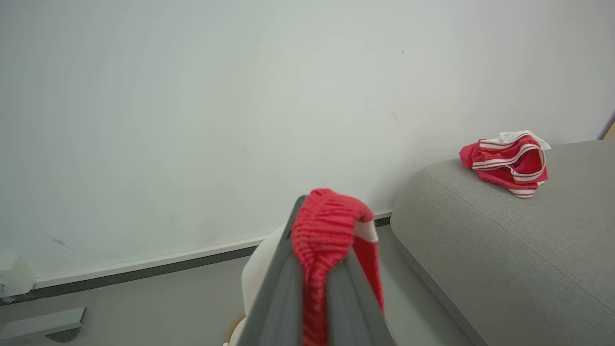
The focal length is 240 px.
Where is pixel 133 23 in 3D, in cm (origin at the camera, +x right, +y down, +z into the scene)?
(-30.8, -28.1, 39.6)

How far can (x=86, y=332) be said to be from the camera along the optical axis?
0.54m

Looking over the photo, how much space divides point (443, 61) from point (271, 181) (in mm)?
582

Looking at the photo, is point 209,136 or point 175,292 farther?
point 175,292

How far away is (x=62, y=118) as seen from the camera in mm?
428

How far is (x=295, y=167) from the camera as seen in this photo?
660mm

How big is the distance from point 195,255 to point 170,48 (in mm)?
540

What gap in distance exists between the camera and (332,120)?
0.62 metres

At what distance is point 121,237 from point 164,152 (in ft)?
0.91

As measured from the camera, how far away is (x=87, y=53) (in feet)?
1.29

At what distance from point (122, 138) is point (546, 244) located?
0.85 m

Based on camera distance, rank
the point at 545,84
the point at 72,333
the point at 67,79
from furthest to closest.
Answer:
the point at 545,84 > the point at 72,333 > the point at 67,79

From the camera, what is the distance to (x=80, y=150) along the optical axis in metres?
0.47

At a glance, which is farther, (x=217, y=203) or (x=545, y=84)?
(x=545, y=84)

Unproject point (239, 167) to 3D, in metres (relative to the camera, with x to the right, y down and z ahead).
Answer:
(-0.179, -0.038, 0.605)

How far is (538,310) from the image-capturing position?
1.245 feet

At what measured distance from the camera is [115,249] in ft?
2.00

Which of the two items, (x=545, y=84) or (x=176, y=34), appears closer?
(x=176, y=34)

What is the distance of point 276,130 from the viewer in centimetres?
58.6

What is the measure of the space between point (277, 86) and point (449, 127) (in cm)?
58.9

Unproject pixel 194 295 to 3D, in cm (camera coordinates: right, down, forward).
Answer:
(-31.9, 31.6, 64.4)

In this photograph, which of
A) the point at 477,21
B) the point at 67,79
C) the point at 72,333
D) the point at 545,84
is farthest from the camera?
the point at 545,84

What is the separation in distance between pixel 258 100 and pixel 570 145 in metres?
0.99
